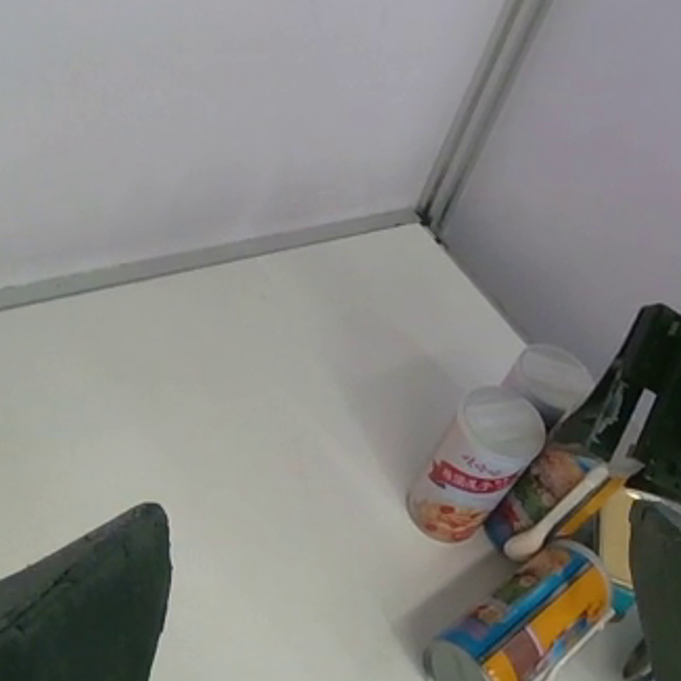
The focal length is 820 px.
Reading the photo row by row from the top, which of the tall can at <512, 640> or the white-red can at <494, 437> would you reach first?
The white-red can
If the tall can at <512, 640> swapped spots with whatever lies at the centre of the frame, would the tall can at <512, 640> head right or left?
Left
